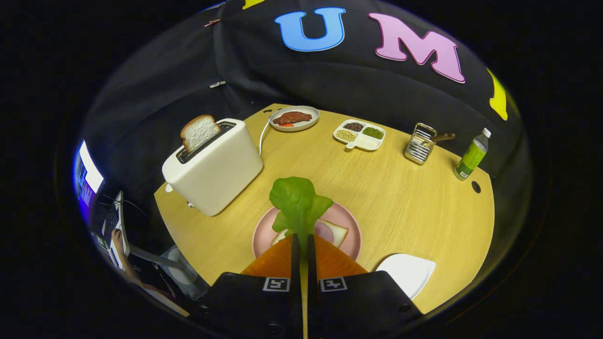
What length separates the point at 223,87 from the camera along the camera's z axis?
0.81 meters

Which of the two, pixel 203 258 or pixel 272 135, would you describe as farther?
pixel 272 135

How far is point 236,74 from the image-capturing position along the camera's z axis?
0.74 meters

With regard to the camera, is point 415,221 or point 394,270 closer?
point 394,270

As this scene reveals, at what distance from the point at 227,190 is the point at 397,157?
0.47 m

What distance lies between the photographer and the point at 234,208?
34.3cm

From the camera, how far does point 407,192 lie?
12.32 inches

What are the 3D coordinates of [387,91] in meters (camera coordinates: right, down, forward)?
(0.320, -0.345, 0.450)

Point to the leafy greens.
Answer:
(297, 203)

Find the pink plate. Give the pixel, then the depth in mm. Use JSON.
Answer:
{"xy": [351, 232], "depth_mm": 259}

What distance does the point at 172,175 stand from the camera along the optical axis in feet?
0.71

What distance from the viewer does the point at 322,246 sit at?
117 millimetres

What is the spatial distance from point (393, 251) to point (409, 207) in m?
0.12

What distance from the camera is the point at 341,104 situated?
620 millimetres

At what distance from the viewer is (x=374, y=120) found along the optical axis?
586mm

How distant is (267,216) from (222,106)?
960mm

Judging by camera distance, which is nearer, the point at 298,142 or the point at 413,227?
the point at 413,227

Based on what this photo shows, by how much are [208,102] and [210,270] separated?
3.290ft

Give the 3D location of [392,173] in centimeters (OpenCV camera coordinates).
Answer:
(23.9, 0.9, 36.3)
